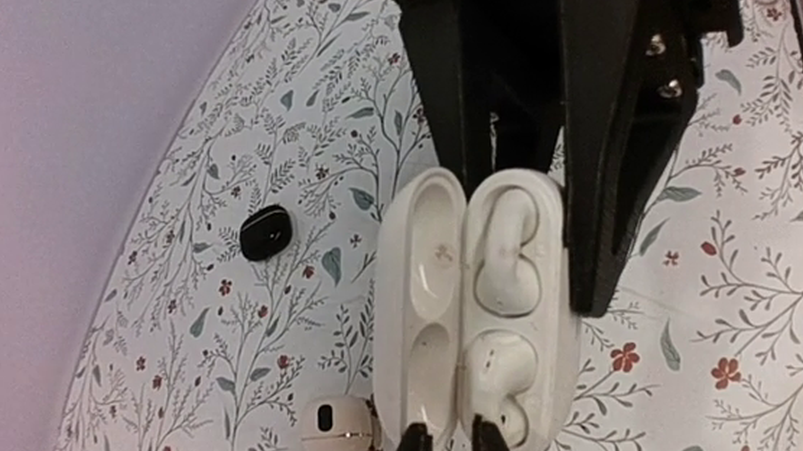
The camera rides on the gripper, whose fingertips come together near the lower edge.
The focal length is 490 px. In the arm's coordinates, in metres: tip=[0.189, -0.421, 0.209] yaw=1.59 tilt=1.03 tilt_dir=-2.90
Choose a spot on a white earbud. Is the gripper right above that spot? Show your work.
White earbud: pixel (507, 291)
Spot straight below the gripper: (573, 448)
Error right in the picture: about 0.015 m (as if seen from straight overhead; perspective puts the point's pixel left of the landing spot)
Error up in the picture: about 0.030 m
Picture right, in the arm's axes = (cos(yaw), sin(yaw)) = (cos(1.59), sin(1.59)) = (-0.019, 1.000)
Picture up, in the arm's axes = (-sin(yaw), cos(yaw)) = (-1.000, -0.019)
Move = error right * picture right + error up * picture up = 0.015 * (-0.019, 1.000) + 0.030 * (-1.000, -0.019) = (-0.030, 0.014) m
Target = tip + move = (0.189, -0.421) + (-0.030, 0.014) = (0.159, -0.407) m
Distance to move = sqrt((-0.030)^2 + 0.014^2) = 0.033 m
Lined up (within 0.02 m)? 0.033 >= 0.02, so no
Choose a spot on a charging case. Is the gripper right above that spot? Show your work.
Charging case: pixel (431, 317)
Spot straight below the gripper: (573, 448)
Error right in the picture: about -0.003 m
Error up in the picture: about 0.025 m
Picture right, in the arm's axes = (cos(yaw), sin(yaw)) = (cos(1.59), sin(1.59)) = (-0.019, 1.000)
Picture up, in the arm's axes = (-sin(yaw), cos(yaw)) = (-1.000, -0.019)
Move = error right * picture right + error up * picture up = -0.003 * (-0.019, 1.000) + 0.025 * (-1.000, -0.019) = (-0.025, -0.003) m
Target = tip + move = (0.189, -0.421) + (-0.025, -0.003) = (0.164, -0.424) m
Distance to move = sqrt((-0.025)^2 + (-0.003)^2) = 0.025 m
Lined up (within 0.02 m)? 0.025 >= 0.02, so no
